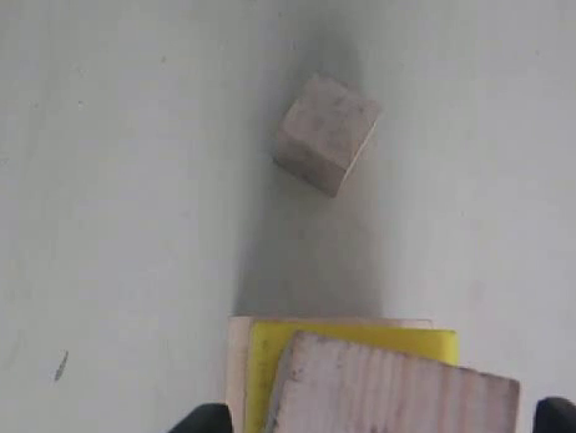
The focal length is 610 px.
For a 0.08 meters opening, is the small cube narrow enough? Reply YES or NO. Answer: YES
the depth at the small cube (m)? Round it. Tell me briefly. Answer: Its depth is about 0.30 meters.
